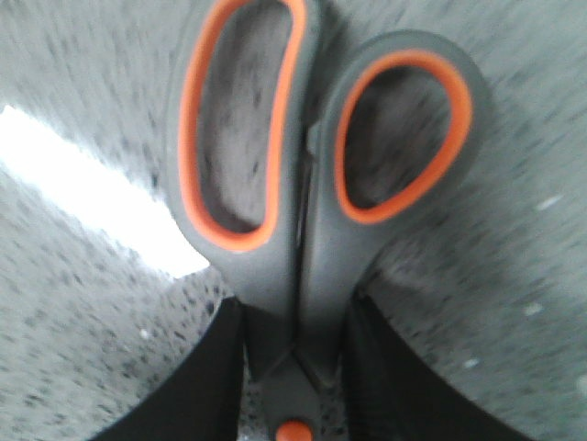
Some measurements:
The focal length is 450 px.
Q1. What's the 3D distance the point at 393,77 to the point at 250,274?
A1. It's about 68 millimeters.

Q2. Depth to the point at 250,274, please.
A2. Estimated at 110 millimeters.

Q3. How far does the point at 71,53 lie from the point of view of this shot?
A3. 124 millimeters.

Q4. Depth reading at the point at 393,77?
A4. Around 128 millimeters.

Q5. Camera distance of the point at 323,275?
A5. Around 110 millimeters.

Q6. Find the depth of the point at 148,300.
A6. It's 133 millimeters away.

